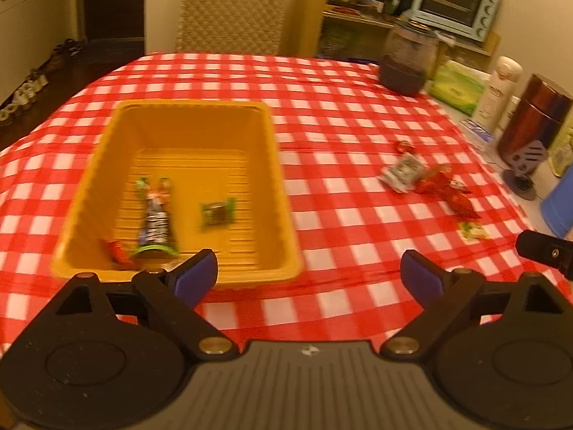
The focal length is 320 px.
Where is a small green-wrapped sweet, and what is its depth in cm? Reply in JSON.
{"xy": [218, 213], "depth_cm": 33.9}
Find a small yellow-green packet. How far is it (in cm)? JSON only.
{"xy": [474, 231], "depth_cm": 41.0}
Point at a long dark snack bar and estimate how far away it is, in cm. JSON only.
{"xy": [157, 219], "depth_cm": 31.0}
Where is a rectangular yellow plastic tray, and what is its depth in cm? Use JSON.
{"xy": [270, 144], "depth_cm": 37.2}
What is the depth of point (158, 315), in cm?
7.0
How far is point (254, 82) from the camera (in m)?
0.625
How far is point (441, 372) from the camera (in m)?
0.049
